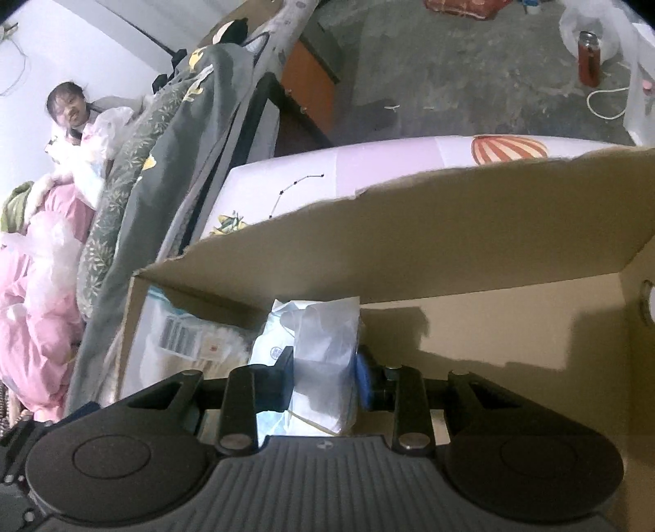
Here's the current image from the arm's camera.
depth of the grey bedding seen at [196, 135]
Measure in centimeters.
Approximately 41.2 cm
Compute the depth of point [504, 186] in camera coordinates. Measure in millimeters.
Approximately 83 mm
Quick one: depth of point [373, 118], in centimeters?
Approximately 93.4 cm
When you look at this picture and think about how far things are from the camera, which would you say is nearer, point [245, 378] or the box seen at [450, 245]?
Point [245, 378]
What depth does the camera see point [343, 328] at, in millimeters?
Approximately 130 mm
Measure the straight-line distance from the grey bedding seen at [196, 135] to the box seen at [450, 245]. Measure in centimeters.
Approximately 44.1 cm
